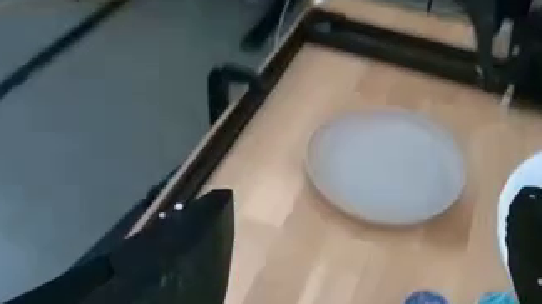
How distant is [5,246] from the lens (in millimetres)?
1488

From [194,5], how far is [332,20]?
64.71 inches

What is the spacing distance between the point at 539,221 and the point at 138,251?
0.206 ft

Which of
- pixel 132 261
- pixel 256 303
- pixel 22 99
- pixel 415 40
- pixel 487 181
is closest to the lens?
pixel 132 261

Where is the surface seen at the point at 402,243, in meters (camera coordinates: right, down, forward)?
(0.138, 0.094, 0.559)

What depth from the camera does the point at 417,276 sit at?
0.531 metres

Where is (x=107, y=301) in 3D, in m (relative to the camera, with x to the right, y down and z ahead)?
(-0.018, 0.017, 0.064)

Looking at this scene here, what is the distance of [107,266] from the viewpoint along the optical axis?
0.238ft

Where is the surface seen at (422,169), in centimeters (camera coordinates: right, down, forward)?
(18.1, 2.1, 63.2)

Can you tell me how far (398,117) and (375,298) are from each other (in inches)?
10.25

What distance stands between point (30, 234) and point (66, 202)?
0.408ft

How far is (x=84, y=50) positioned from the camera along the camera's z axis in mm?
2099

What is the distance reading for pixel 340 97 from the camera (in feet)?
2.397

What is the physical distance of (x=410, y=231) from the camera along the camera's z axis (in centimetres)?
57.0

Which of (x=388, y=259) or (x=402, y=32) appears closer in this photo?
(x=388, y=259)

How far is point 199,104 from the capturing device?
190.8 cm

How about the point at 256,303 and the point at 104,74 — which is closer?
the point at 256,303

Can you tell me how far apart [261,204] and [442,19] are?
51.1cm

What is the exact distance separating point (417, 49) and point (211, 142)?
0.369 metres

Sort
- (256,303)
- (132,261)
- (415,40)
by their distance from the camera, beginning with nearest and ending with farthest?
(132,261), (256,303), (415,40)

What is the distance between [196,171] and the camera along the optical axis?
0.612 m

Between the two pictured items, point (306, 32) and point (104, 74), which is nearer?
point (306, 32)

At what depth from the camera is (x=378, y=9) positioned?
89.6 centimetres
